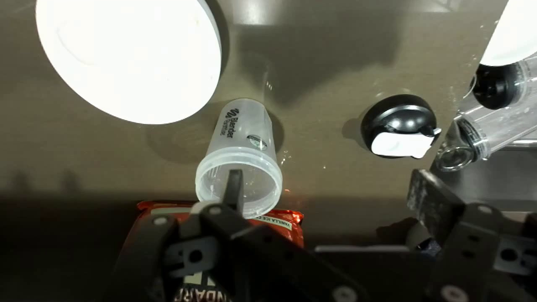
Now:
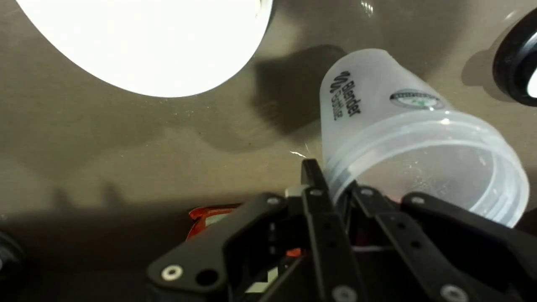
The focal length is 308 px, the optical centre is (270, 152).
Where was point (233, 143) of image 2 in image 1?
[181, 154]
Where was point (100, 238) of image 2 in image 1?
[51, 219]
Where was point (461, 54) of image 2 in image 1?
[341, 118]
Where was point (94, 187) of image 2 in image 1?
[56, 175]
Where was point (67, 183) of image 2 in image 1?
[31, 169]
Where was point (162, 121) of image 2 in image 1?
[127, 132]
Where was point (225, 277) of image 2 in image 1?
on the gripper
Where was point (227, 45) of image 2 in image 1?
[186, 97]
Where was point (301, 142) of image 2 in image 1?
hidden
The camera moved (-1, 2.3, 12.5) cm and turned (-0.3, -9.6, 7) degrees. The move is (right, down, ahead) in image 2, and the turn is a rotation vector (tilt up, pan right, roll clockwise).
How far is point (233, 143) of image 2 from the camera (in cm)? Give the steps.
In image 1: (181, 154)
Lens distortion: small
With the camera's turn undone = (181, 154) rotated by (0.3, 9.6, -7) degrees = (235, 160)
Shift in y = 160 - 143 = 17 px
Pixels from centre = 160 - 152 = 8 px
Depth = (focal length * move down - pixels from centre * move ahead) / shift = (308 * 2.3 - 8 * 12.5) / 17 = (708.4 - 100) / 17 = 608.4 / 17 = 35.8 cm
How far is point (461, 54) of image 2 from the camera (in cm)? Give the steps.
In image 1: (341, 118)
Lens distortion: small
With the camera's turn undone = (341, 118) rotated by (0.3, 9.6, -7) degrees = (393, 102)
Shift in x = 393 - 461 = -68 px
Pixels from centre = 393 - 270 = 123 px
Depth = (focal length * move right - pixels from centre * move ahead) / shift = (308 * (-1) - 123 * 12.5) / (-68) = (-308 - 1537.5) / (-68) = -1845.5 / (-68) = 27.1 cm
